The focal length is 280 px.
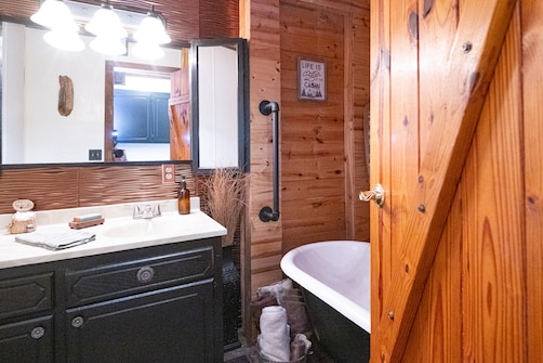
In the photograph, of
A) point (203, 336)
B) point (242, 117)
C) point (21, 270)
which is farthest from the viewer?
point (242, 117)

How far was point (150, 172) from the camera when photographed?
66.1 inches

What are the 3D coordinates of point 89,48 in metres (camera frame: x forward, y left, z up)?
(1.51, 0.98, 0.72)

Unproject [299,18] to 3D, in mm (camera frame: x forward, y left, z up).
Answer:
(1959, -197, 1157)

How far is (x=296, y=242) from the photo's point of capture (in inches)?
80.4

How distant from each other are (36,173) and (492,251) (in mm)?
1820

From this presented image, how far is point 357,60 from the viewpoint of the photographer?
2.12 m

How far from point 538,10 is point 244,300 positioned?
189cm

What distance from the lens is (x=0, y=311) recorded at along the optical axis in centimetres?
98

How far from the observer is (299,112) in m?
2.00

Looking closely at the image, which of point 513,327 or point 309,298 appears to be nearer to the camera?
point 513,327

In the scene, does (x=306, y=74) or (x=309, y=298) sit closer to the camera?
(x=309, y=298)

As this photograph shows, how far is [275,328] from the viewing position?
1.48 m

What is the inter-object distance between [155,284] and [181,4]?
1.59 meters

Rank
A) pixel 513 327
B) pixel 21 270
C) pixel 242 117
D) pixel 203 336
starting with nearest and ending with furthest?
pixel 513 327 < pixel 21 270 < pixel 203 336 < pixel 242 117

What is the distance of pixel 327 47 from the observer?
206cm

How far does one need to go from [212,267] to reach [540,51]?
1270 mm

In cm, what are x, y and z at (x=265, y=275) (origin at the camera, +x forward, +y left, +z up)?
(187, 4, -61)

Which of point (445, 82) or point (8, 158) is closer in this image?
point (445, 82)

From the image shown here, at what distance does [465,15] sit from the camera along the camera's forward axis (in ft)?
1.64

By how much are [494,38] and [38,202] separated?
6.06ft

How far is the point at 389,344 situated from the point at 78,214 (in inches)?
60.3

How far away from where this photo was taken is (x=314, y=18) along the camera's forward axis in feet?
6.60
